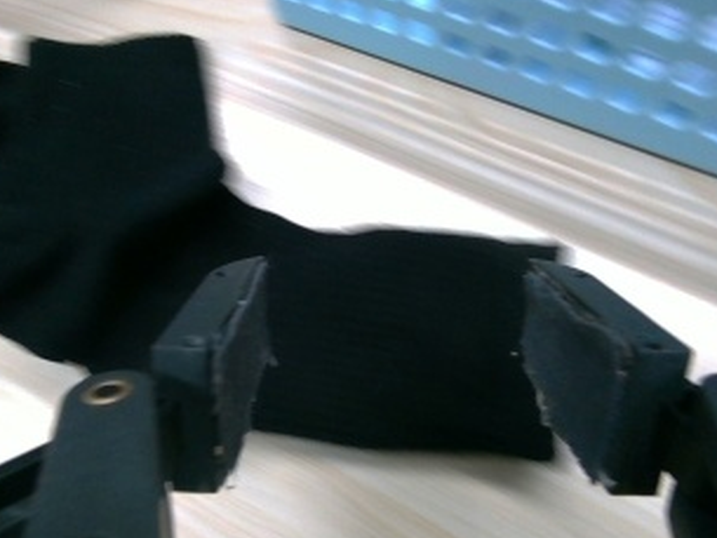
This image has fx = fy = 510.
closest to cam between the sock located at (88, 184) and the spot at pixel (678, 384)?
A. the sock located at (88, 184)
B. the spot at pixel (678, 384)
B.
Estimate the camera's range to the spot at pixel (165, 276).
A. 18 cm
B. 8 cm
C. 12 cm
A.
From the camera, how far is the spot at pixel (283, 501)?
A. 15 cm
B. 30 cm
A.
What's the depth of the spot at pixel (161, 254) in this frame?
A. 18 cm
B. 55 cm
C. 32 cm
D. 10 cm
A.
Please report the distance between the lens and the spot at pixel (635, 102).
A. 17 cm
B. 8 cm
A.
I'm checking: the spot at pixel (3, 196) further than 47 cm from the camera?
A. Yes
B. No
B.
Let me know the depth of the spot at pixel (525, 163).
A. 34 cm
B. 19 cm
B.
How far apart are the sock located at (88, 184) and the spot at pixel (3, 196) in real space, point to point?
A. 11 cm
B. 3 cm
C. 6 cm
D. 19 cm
B.
